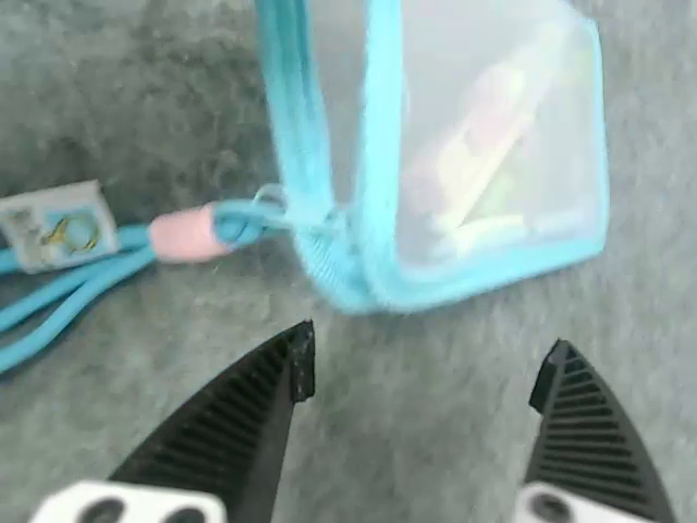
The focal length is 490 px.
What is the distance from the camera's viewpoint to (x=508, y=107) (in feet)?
0.87

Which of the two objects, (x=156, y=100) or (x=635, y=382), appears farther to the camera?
(x=635, y=382)

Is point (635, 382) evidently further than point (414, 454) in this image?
Yes

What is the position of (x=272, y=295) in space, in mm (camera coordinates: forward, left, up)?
(199, 35, -14)

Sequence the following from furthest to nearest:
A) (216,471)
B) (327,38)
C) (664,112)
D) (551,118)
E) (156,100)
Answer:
(664,112) → (551,118) → (327,38) → (156,100) → (216,471)

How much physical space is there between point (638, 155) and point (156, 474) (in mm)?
328

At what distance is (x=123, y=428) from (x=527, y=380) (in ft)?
0.60

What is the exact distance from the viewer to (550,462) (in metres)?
0.09

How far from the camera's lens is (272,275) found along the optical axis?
0.20 m

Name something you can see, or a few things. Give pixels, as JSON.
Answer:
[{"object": "pull cord", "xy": [123, 241]}]

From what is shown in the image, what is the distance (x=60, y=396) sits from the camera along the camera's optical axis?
166mm

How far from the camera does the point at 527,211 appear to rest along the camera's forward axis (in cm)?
26.3

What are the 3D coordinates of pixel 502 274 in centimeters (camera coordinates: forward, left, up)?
(24.5, -7.2, -0.6)

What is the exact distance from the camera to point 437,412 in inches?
8.80

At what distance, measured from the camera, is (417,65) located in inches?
9.49

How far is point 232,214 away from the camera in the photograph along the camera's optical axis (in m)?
0.17

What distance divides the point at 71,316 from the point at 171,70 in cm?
10.0

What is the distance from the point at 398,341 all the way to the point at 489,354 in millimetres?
51
